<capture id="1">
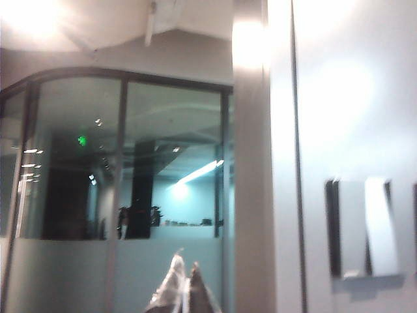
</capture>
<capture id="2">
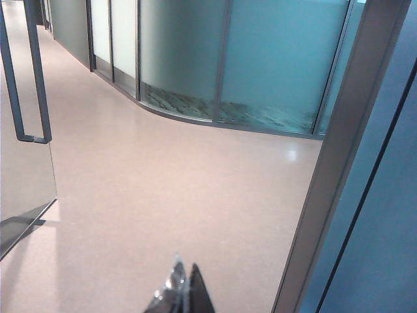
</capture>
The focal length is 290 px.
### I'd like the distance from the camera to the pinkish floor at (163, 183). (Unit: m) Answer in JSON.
{"value_m": 1.87}

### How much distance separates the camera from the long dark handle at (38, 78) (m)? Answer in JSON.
{"value_m": 1.18}

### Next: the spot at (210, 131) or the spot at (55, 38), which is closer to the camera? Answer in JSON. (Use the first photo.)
{"value": "spot at (55, 38)"}

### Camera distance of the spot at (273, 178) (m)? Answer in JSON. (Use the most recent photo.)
{"value_m": 2.10}

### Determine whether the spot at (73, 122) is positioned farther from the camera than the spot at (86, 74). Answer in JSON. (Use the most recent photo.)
{"value": false}

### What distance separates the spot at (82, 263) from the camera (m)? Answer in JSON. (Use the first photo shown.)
{"value_m": 2.42}

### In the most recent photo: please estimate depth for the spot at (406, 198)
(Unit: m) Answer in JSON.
{"value_m": 0.33}

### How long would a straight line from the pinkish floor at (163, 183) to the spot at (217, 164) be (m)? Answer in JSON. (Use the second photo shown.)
{"value_m": 0.48}

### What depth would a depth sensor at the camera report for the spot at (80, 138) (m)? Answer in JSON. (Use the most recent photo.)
{"value_m": 2.27}

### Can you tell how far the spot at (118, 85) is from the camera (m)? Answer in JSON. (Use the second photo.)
{"value_m": 3.42}

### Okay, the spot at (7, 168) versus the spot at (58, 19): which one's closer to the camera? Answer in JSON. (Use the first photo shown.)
{"value": "spot at (58, 19)"}

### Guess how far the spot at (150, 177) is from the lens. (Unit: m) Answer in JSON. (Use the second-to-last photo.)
{"value_m": 2.73}

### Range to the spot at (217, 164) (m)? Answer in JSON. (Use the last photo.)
{"value_m": 2.19}

